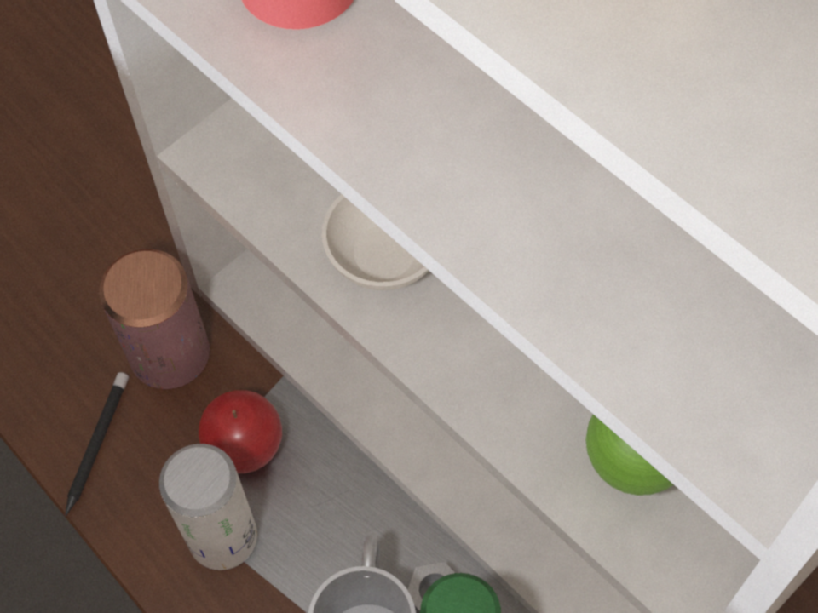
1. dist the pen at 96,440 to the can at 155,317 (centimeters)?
13.8 cm
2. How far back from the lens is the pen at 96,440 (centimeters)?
109.6 cm
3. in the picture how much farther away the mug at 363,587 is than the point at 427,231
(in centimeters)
28.6 cm
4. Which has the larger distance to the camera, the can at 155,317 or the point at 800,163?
the can at 155,317
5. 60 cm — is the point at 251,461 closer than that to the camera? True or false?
false
